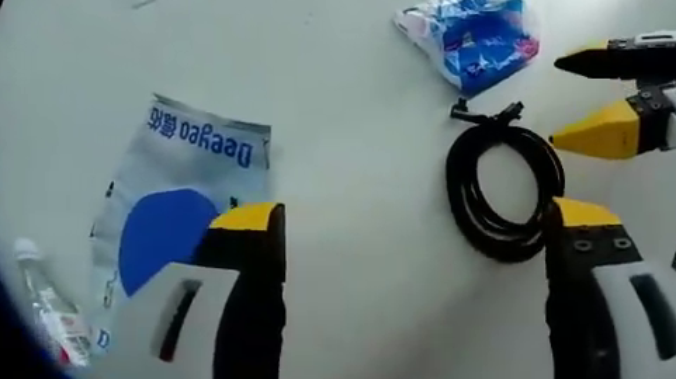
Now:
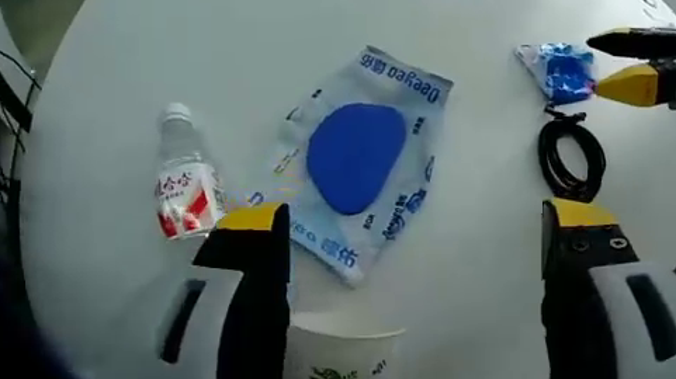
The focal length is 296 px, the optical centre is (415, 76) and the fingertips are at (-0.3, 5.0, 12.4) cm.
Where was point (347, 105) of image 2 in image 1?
[143, 199]
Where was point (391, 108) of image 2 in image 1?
[192, 191]
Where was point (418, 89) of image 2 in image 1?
[219, 150]
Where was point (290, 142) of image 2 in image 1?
[106, 264]
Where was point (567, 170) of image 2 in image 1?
[492, 210]
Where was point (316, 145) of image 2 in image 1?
[125, 260]
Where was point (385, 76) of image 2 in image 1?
[178, 139]
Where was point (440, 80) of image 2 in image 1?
[251, 128]
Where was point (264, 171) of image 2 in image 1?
[96, 307]
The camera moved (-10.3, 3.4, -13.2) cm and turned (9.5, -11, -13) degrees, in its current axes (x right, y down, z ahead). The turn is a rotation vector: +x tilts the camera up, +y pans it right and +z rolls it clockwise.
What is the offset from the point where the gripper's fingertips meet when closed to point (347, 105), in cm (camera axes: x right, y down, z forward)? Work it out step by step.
Same point in image 1: (143, 199)
Lens distortion: too large to triangulate
Estimated depth: about 26.8 cm
Right of the camera: about -6.3 cm
Down from the camera: about 2.8 cm
Offset = (right, down, depth) - fingertips = (-6.3, 2.8, 26.8) - (-0.3, 5.0, 12.4) = (-6.0, -2.2, 14.4) cm
Between the fingers? no
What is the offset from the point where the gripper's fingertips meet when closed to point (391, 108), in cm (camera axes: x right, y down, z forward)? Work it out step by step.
Same point in image 1: (192, 191)
Lens distortion: too large to triangulate
Estimated depth: about 27.9 cm
Right of the camera = (x - centre x) * depth / focal length = (391 - 415) * 27.9 / 296 = -2.3 cm
Down from the camera = (y - centre y) * depth / focal length = (108 - 76) * 27.9 / 296 = 3.0 cm
Offset = (right, down, depth) - fingertips = (-2.3, 3.0, 27.9) - (-0.3, 5.0, 12.4) = (-2.0, -2.0, 15.5) cm
Between the fingers? no
